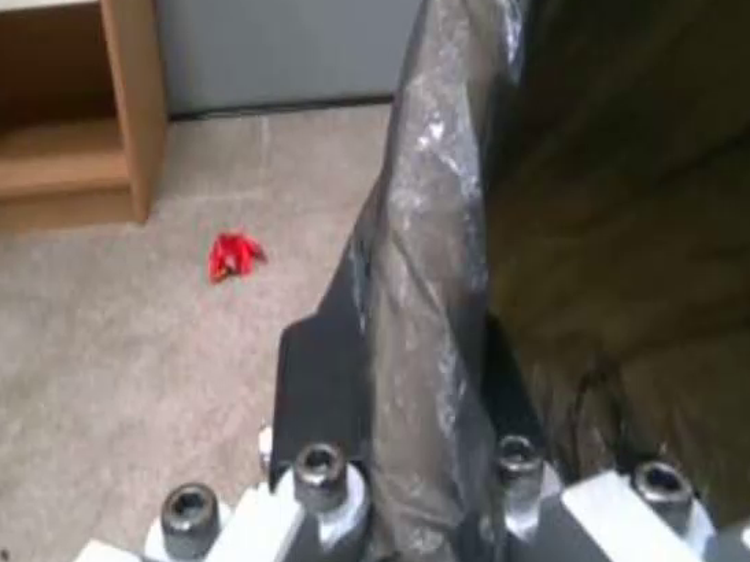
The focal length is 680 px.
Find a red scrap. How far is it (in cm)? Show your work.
Location: (235, 255)
Endpoints: (209, 260), (261, 247)
Span in the image = √((261 - 209)² + (260 - 247)²) = 54 px
Physical span ≈ 8.1 cm
Depth = focal length · physical span / span in the image = 680 · 8.1 / 54 = 102.0 cm
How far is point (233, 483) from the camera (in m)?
0.740
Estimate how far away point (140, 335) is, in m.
0.937
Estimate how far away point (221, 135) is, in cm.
136.1
